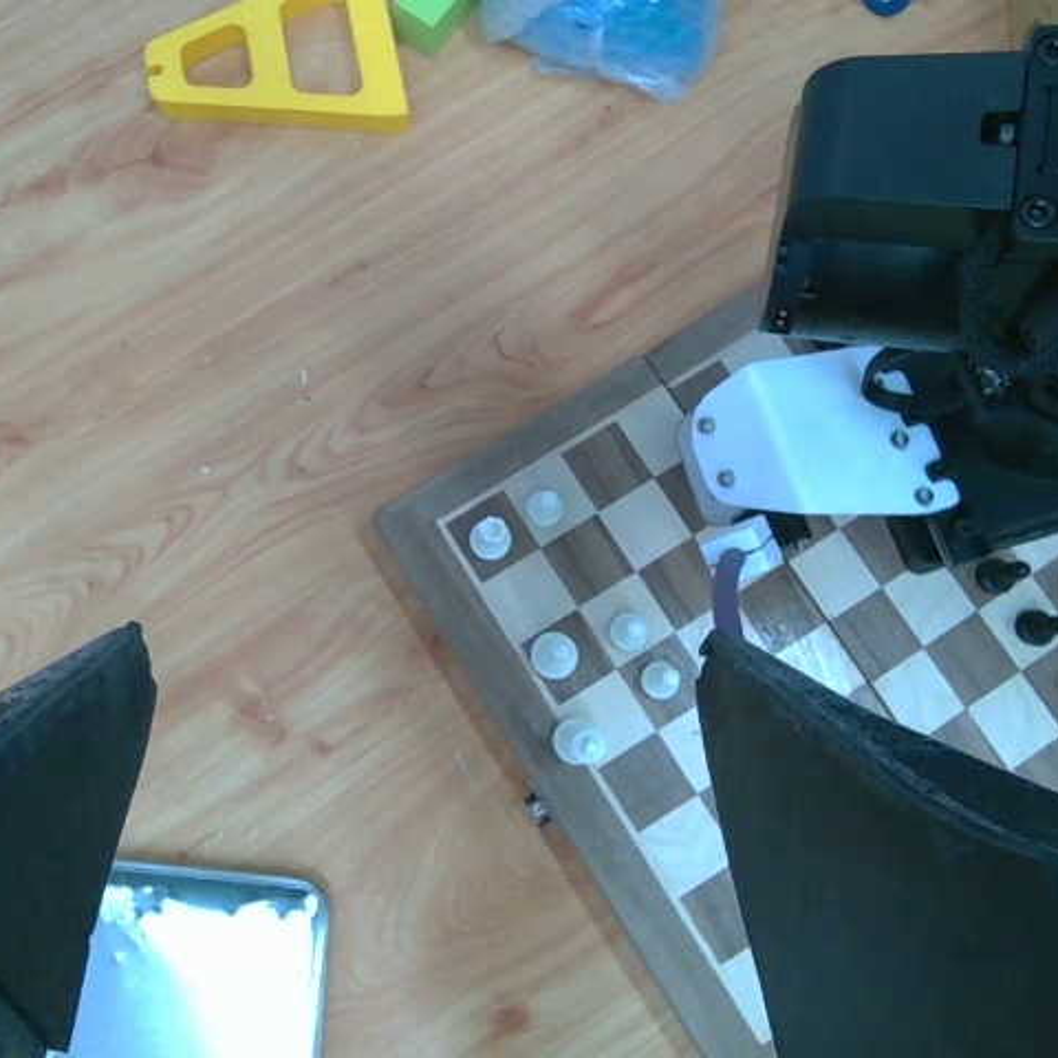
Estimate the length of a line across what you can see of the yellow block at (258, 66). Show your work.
Actual span ~ 12.5 cm
Edges: (148, 66), (400, 66)
Span in pixels = 400 - 148 = 252 px
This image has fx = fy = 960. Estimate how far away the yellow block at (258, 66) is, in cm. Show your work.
Distance from the camera = focal length * actual span / span in pixels = 960 * 12.5 / 252 = 47.6 cm
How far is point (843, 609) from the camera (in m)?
0.411
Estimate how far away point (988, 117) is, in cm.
20.1
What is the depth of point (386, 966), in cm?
40.9
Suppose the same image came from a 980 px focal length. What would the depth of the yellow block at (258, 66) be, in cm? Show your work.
Distance from the camera = focal length * actual span / span in pixels = 980 * 12.5 / 252 = 48.6 cm
